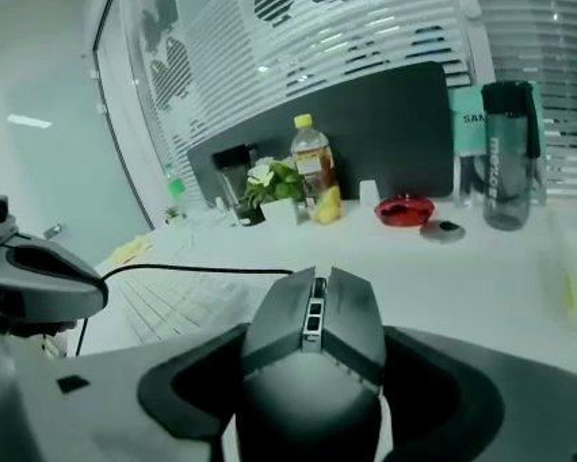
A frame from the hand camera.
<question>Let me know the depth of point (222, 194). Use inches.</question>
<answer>26.7 in.</answer>
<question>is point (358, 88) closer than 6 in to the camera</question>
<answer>No.</answer>
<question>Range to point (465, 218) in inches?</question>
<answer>9.7 in.</answer>
